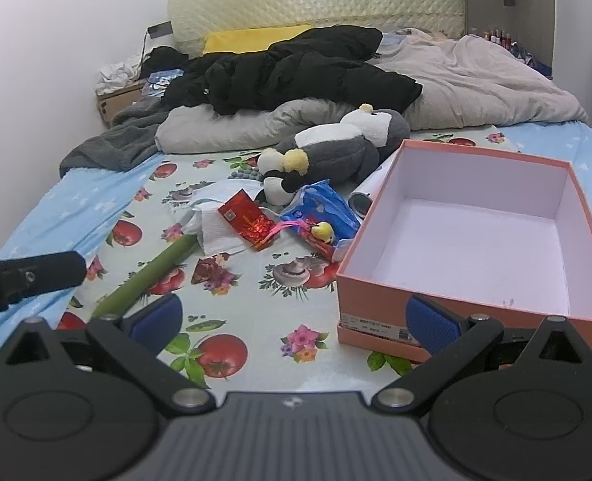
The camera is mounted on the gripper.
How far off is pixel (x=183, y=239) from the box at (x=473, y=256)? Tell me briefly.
About 18.8 inches apart.
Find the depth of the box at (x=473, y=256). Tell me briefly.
It's 19.1 inches away.
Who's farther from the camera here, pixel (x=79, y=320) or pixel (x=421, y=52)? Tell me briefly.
That would be pixel (x=421, y=52).
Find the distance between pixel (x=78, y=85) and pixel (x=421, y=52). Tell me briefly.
Straight line: 68.1 inches.
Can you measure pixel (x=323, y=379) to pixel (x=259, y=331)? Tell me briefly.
Roughly 4.5 inches.
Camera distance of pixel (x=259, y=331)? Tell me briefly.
Roughly 17.8 inches.
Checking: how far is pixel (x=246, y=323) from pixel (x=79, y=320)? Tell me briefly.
10.5 inches
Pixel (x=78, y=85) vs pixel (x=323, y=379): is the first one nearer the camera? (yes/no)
no
